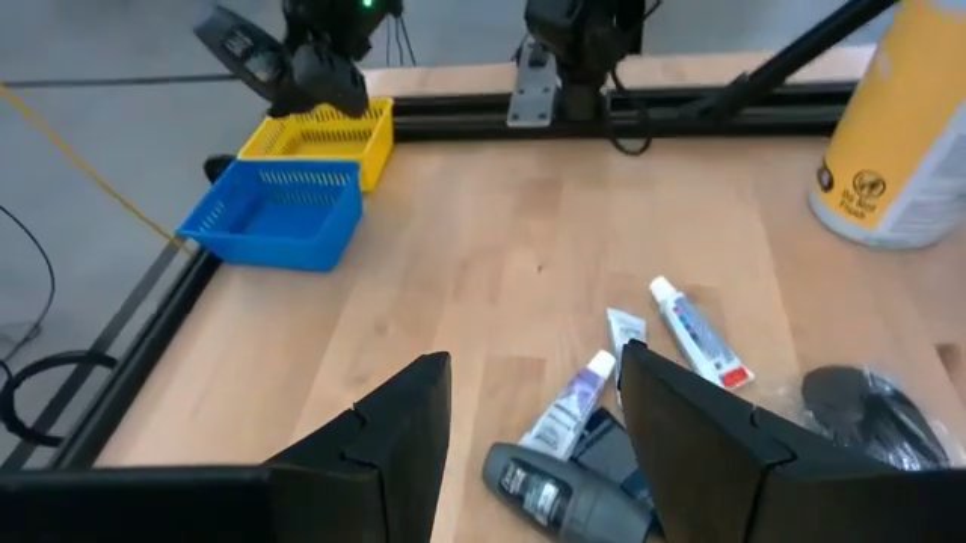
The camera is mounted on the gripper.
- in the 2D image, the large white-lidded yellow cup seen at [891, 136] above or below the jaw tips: above
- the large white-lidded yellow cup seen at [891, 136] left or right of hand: right
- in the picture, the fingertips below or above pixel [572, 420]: above
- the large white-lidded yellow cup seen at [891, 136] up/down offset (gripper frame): up 1.2 inches
